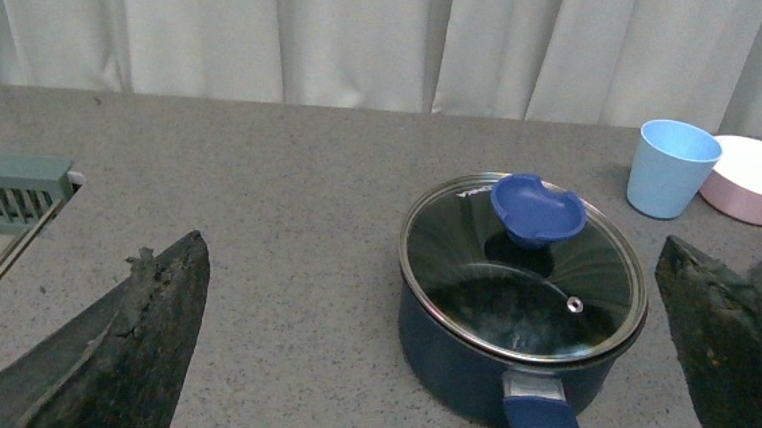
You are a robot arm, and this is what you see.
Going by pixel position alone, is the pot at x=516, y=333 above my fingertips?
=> no
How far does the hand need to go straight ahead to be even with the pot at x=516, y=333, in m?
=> 0.142
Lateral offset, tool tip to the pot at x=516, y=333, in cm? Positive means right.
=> 7.1
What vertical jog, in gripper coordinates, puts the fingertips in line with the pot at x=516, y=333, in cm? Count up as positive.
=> -18.2
